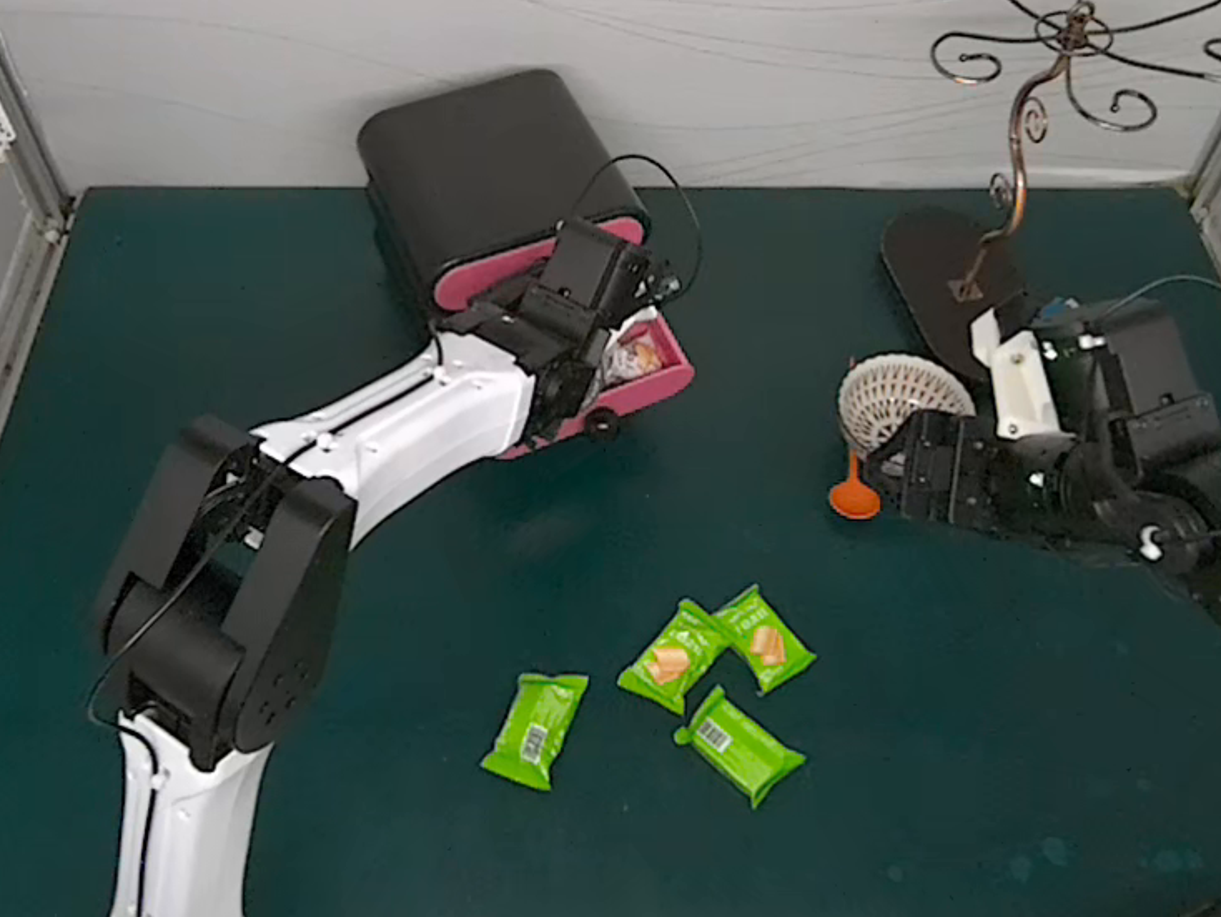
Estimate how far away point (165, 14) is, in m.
1.113
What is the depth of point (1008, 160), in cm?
101.8
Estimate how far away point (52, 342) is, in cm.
113.6
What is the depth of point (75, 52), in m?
1.142
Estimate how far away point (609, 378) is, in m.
0.978
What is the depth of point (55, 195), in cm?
125.2
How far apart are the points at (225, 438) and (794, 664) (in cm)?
52.6
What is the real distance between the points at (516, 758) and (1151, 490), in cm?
48.6
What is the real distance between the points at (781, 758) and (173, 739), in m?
0.467
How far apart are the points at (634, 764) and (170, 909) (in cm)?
37.6
